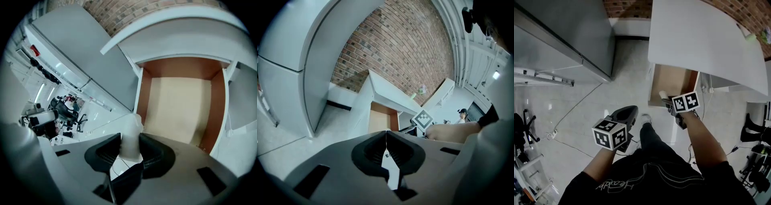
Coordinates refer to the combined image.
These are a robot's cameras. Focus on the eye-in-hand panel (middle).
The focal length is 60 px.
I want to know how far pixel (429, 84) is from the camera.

53.2 inches

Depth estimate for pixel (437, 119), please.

80.1 inches

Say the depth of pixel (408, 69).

36.8 inches

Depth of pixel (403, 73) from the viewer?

38.0 inches

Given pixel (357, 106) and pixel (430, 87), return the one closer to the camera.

pixel (357, 106)

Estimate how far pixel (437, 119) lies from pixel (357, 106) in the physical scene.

115.8 inches

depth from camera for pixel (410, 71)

38.6 inches

